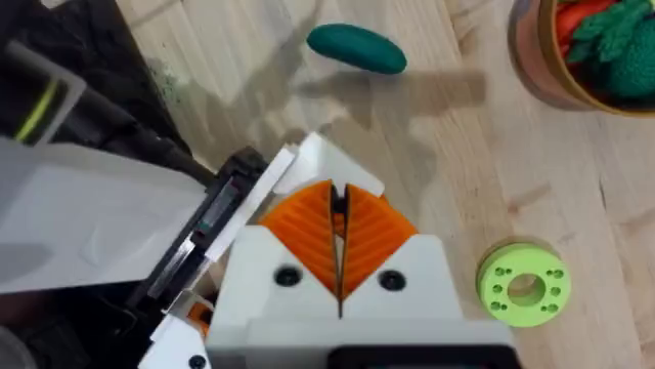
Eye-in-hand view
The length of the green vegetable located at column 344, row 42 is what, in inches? Around 3.4 inches
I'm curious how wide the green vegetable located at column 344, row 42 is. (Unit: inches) Around 1.2 inches
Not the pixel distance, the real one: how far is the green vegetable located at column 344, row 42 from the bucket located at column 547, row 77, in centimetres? Around 16.4 centimetres
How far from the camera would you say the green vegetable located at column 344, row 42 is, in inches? Around 12.8 inches
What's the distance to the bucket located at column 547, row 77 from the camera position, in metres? Around 0.287 metres
